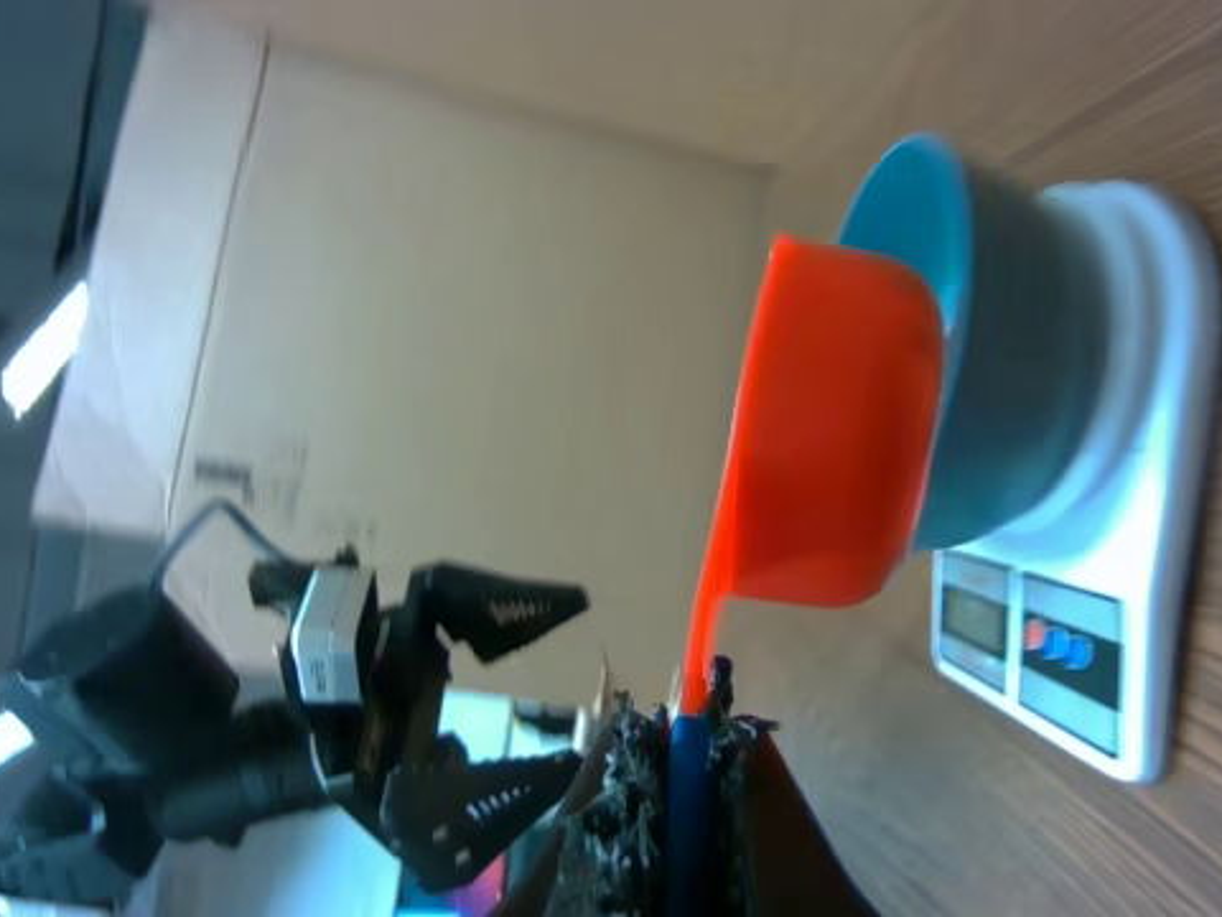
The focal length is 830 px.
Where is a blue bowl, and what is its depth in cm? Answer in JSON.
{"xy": [930, 230], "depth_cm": 37.2}
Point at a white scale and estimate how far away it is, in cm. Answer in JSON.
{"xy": [1060, 597], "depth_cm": 31.6}
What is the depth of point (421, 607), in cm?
40.4
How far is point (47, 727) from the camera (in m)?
0.339
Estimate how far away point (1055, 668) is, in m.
0.318
